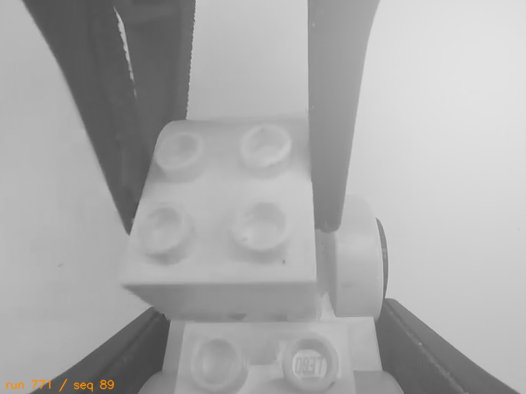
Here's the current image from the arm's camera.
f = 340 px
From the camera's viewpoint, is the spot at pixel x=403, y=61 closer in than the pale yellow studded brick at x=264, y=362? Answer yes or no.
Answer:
no
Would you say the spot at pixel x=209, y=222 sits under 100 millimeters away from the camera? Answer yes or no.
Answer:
yes
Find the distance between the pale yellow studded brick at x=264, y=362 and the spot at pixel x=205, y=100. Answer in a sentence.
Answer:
The distance is about 134 millimeters.
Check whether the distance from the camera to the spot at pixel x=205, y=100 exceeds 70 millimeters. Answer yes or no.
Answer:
yes
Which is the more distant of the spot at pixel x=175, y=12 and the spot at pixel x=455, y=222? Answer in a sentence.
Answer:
The spot at pixel x=455, y=222 is the farther one.
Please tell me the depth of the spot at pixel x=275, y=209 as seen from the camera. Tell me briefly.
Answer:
Depth: 61 millimeters.
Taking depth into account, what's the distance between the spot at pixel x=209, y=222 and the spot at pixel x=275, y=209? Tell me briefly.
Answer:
Close to 13 millimeters.
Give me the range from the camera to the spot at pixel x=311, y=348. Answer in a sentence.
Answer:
The depth is 62 millimeters.
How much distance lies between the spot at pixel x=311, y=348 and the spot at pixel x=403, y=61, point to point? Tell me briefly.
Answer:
Around 165 millimeters.
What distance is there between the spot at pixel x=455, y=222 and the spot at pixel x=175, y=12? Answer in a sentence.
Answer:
It comes to 114 millimeters.
